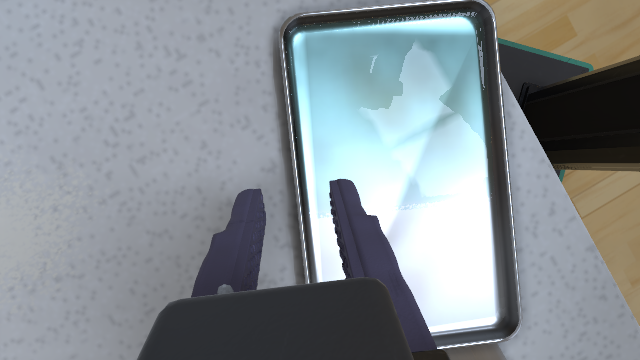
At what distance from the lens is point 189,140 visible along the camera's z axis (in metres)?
0.226

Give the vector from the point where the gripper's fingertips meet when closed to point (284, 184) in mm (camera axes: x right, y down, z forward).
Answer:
(-12, -7, 61)

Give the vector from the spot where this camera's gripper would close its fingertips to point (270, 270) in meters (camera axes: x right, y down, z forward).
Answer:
(-0.021, 0.049, 0.064)

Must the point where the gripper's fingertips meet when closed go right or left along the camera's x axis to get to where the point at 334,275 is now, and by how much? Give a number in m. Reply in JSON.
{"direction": "right", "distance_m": 0.020}

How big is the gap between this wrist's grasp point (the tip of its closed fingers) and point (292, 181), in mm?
62

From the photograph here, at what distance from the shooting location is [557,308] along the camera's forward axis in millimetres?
240

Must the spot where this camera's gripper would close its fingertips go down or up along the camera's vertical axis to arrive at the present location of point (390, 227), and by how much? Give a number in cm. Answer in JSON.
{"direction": "down", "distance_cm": 2.1}

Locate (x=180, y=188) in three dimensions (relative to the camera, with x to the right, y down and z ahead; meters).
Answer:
(-0.088, 0.005, 0.227)

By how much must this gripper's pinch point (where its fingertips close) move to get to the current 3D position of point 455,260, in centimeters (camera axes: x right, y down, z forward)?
(9.7, 4.2, 6.2)

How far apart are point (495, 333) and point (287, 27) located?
0.227 m

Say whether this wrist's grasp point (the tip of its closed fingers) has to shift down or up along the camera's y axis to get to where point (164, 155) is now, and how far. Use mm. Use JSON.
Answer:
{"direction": "up", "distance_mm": 25}

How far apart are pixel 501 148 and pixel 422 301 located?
10.7cm

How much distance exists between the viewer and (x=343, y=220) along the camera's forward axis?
0.425ft

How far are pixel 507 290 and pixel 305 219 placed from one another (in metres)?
0.136

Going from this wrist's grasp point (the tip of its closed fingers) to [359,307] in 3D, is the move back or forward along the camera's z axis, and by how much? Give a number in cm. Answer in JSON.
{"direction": "back", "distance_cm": 12.4}

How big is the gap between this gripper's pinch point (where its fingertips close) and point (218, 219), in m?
0.083

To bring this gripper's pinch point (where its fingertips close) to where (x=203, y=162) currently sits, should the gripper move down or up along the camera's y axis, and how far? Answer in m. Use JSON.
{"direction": "up", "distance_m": 0.021}

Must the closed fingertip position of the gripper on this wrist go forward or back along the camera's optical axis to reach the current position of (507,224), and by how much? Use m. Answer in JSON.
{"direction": "forward", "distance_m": 0.053}

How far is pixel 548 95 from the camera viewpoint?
81.0 centimetres

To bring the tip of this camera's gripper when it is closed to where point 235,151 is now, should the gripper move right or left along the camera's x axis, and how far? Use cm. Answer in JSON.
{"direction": "left", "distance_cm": 4.3}
